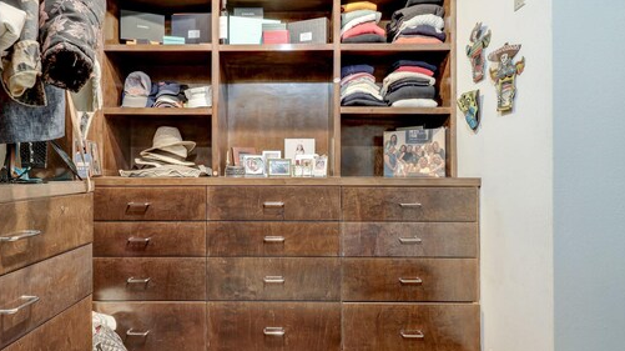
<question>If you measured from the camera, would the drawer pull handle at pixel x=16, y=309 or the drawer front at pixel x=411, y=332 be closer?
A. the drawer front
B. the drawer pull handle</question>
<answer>B</answer>
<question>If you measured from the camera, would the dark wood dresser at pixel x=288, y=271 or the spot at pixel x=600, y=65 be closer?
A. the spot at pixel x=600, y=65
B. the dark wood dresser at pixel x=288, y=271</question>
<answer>A</answer>
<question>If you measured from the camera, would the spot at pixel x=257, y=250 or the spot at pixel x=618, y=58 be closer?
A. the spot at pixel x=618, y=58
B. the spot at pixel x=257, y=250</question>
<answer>A</answer>
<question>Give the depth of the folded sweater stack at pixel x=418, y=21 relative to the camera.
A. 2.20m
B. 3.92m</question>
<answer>A</answer>
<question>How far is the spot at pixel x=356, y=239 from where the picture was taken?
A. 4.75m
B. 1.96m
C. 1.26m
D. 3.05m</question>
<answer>B</answer>
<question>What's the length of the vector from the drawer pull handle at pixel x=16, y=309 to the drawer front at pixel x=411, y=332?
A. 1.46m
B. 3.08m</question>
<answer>A</answer>
